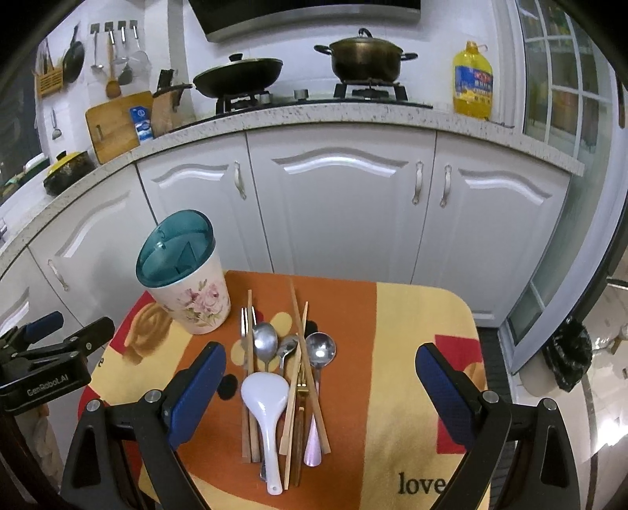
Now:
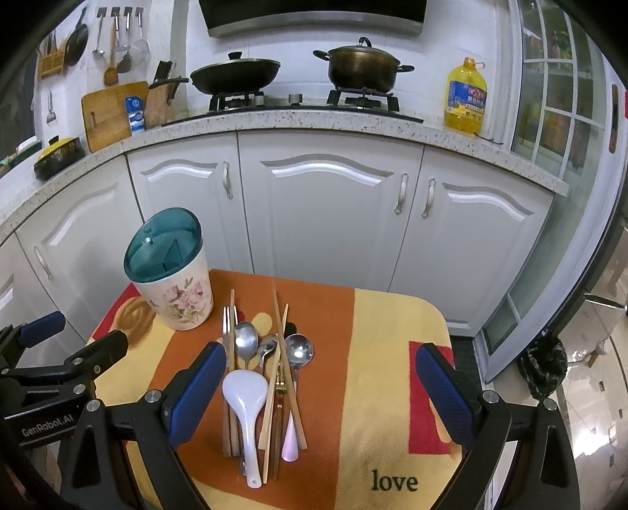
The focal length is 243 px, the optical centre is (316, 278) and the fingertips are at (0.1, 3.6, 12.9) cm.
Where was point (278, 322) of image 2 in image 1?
[298, 321]
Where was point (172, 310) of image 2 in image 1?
[187, 313]
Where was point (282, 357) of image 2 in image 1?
[303, 357]
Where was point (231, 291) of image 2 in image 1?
[248, 292]
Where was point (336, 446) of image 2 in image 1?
[361, 449]
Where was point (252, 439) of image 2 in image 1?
[273, 444]
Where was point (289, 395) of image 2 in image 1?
[311, 396]
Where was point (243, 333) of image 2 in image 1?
[262, 334]
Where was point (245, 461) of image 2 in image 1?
[265, 467]
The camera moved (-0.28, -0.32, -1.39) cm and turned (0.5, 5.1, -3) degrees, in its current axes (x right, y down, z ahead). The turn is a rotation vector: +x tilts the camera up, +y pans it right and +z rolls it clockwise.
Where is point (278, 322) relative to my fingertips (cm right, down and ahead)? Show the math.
In image 1: (298, 321)
Lens distortion: small
Corrected for the turn = (298, 321) rotated by (-0.5, -5.1, 3) degrees = (274, 322)
Disparity in x = 274 - 278 = -4 px, too small to triangulate
Depth by eye ≈ 31.2 cm
Right of the camera = (x - centre x) · depth / focal length = (278 - 316) · 31.2 / 243 = -4.9 cm
Down from the camera = (y - centre y) · depth / focal length = (322 - 278) · 31.2 / 243 = 5.6 cm
Offset = (right, down, depth) - fingertips = (-4.9, 5.6, 31.2) - (0.1, 3.6, 12.9) = (-5.0, 2.0, 18.3) cm
Is that point where the fingertips would close? no
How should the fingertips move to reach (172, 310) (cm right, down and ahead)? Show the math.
In image 1: (187, 313)
Lens distortion: too large to triangulate
Depth by eye ≈ 27.7 cm
Right of the camera ≈ -19.0 cm
Down from the camera ≈ 4.1 cm
Offset = (right, down, depth) - fingertips = (-19.0, 4.1, 27.7) - (0.1, 3.6, 12.9) = (-19.1, 0.5, 14.8) cm
Is that point where the fingertips would close? no
